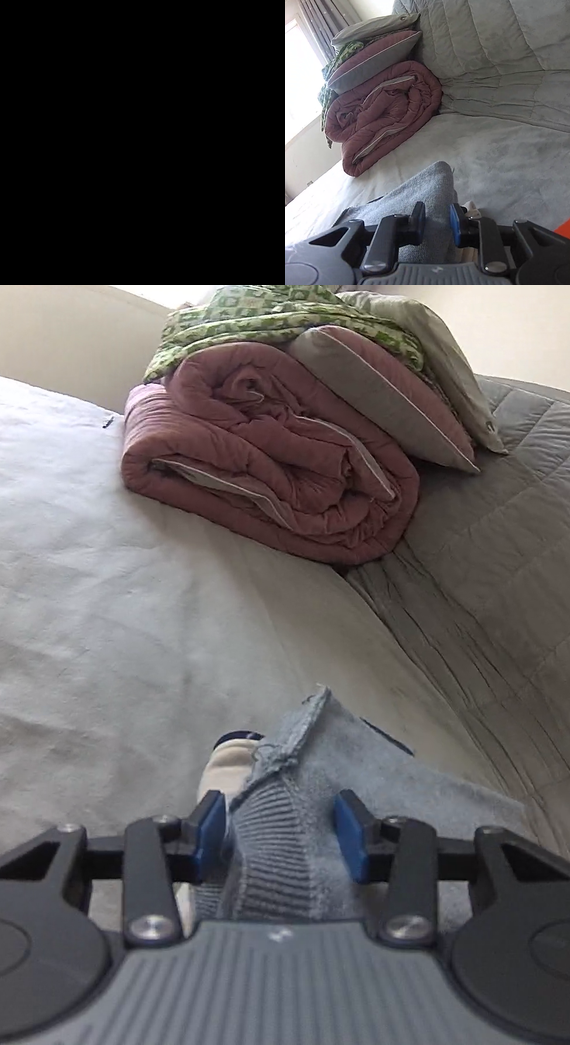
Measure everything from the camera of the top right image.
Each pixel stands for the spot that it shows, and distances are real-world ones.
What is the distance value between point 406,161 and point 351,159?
0.316 metres

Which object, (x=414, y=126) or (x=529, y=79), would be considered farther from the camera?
(x=414, y=126)

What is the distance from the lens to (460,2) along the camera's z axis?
437 mm

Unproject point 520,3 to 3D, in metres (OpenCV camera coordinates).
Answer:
(0.156, -0.246, 0.273)

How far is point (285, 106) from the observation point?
2.136m

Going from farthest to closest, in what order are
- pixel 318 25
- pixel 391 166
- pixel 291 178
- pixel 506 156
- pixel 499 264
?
1. pixel 291 178
2. pixel 318 25
3. pixel 391 166
4. pixel 506 156
5. pixel 499 264

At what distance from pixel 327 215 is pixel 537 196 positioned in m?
0.583

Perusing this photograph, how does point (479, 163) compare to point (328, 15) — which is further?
point (328, 15)

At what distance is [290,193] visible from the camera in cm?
214.0

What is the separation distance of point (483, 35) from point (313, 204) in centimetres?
89.9

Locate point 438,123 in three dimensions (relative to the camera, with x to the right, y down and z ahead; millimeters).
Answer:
(32, -57, 643)

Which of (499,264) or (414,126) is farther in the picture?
(414,126)

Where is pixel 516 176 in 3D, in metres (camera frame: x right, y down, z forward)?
(0.110, 0.041, 0.236)

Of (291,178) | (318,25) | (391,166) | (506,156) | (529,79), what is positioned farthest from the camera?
(291,178)

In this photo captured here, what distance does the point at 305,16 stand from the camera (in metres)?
1.821

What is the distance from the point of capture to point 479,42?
443 millimetres

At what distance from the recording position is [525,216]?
0.589 ft

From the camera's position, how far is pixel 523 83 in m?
0.355

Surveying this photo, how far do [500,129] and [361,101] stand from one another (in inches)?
23.75

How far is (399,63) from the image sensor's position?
2.655 ft

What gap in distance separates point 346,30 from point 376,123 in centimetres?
41.1

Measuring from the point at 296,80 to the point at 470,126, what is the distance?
254.5cm

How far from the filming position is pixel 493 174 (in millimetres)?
268
